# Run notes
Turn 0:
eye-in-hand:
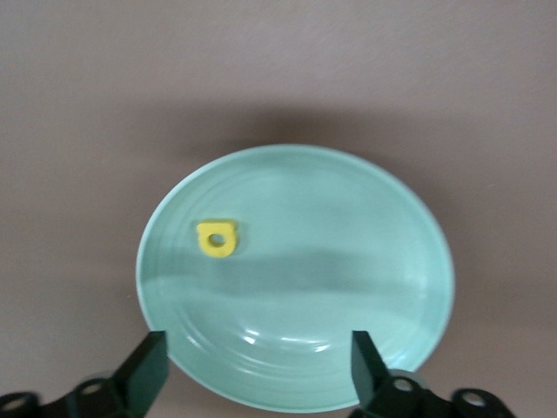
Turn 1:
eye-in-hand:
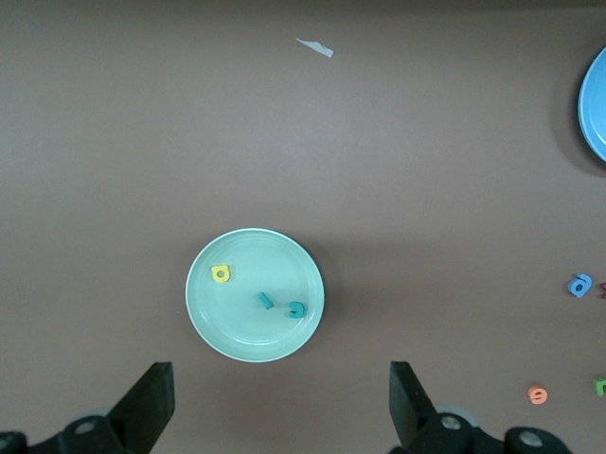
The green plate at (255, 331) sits 54.7 cm from the camera.
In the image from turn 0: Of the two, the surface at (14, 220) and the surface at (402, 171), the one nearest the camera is the surface at (402, 171).
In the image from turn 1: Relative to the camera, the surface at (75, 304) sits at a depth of 55.5 cm.
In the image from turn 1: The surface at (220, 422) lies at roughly 57.6 cm from the camera.
